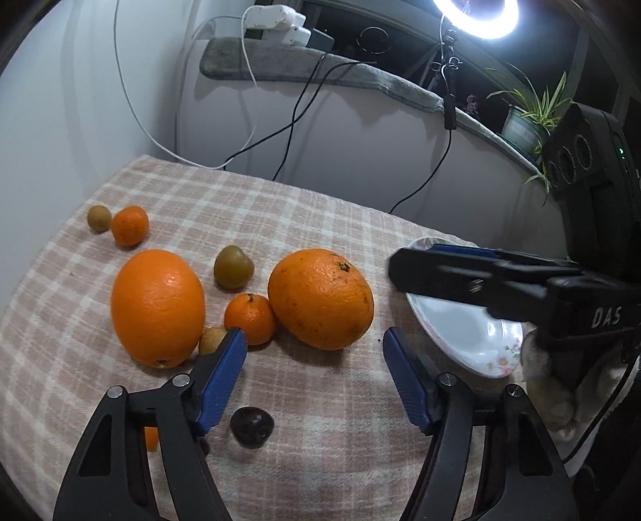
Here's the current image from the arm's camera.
1. Which wording, farther from or closer to, turns 'the brown fruit seen at (232, 266) is ___ the lens than the smooth orange seen at (156, 295)' into an incorrect statement?
Options: farther from | closer to
closer to
2. Would the left arm have the shorter reach to the plate seen at (484, 344), if arms stood at the photo's left and right edges?
Options: no | yes
no
